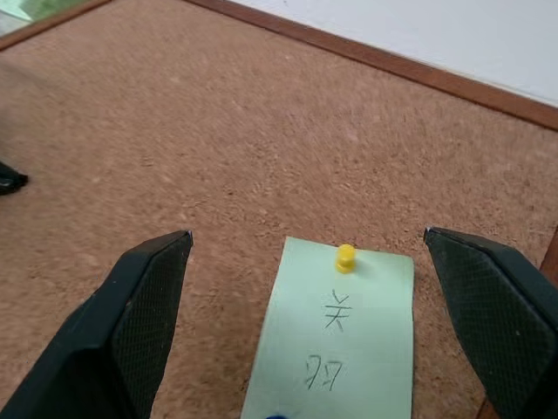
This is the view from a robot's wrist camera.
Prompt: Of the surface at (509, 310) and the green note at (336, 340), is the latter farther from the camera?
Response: Yes.

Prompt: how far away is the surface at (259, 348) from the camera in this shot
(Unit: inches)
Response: 4.6 in.

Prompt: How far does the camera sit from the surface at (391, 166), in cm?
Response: 16.5 cm.

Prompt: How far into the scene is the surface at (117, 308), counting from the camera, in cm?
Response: 6.2 cm.

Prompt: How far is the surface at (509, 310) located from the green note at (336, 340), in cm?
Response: 6.3 cm.

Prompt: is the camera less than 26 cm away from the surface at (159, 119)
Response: Yes.

